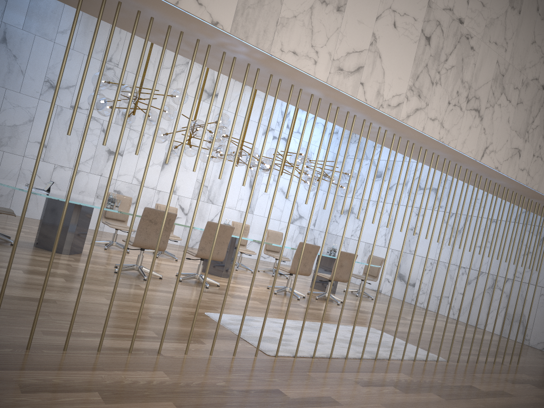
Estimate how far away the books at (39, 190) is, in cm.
656.6
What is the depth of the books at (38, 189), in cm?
664.8
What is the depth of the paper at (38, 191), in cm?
648.0
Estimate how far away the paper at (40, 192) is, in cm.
648.0
